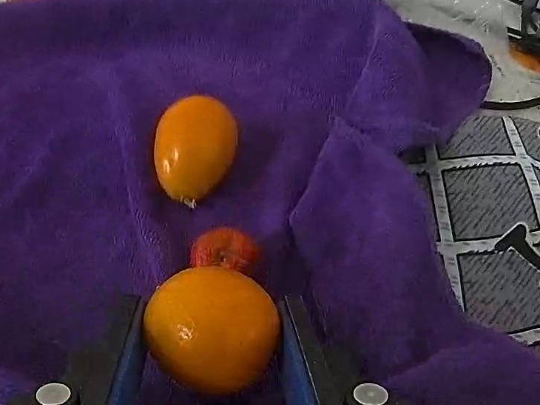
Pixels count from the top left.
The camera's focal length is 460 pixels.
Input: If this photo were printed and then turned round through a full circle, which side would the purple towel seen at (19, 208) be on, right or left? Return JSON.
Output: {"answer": "left"}
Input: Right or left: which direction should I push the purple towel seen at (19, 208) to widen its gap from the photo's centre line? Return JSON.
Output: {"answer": "left"}
